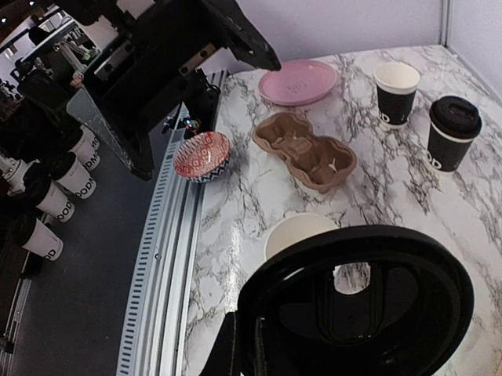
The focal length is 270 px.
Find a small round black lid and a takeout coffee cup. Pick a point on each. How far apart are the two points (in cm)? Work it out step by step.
Small round black lid: pixel (456, 117), depth ≈ 30.0 cm
Takeout coffee cup: pixel (295, 229), depth ≈ 29.8 cm
Offset across the image ≈ 29.0 cm
Depth offset = 30.0 - 29.8 = 0.2 cm
Straight-line distance = sqrt(offset across the image^2 + depth offset^2) = sqrt(29.0^2 + 0.2^2) = 29.0 cm
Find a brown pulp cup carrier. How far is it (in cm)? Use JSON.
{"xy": [319, 160], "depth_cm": 47.5}
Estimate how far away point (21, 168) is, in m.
0.781
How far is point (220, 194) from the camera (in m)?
0.506
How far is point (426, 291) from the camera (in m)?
0.084
